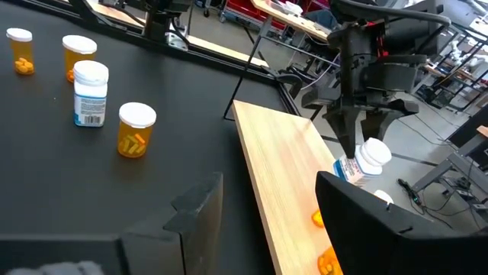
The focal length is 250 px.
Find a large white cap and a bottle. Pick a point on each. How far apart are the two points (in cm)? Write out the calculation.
Large white cap: at (19, 34), depth ~ 34.6 cm
Bottle: at (90, 71), depth ~ 31.5 cm
Gap in the image plane ~ 13.4 cm
Depth gap = 34.6 - 31.5 = 3.1 cm
Total distance = sqrt(gap in the image plane**2 + depth gap**2) = sqrt(13.4**2 + 3.1**2) = 13.8 cm
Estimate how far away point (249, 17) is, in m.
3.998
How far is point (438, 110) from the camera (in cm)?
481.3
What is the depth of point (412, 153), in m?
3.151
